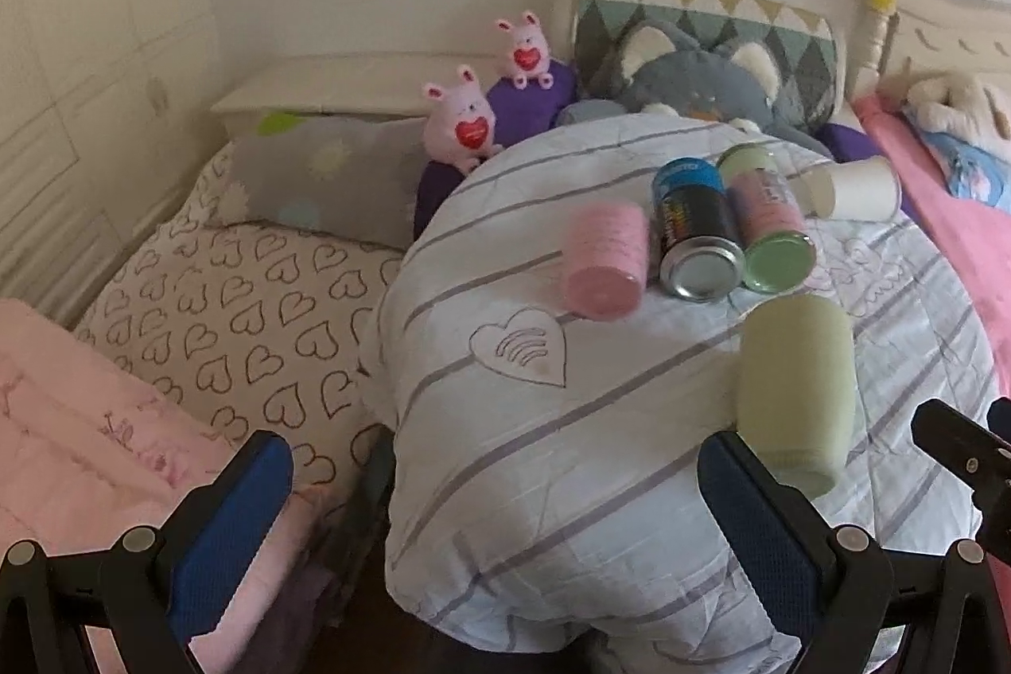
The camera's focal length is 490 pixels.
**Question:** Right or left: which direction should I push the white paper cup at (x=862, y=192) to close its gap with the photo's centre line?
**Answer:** left

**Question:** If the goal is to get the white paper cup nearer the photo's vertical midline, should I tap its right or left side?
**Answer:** right

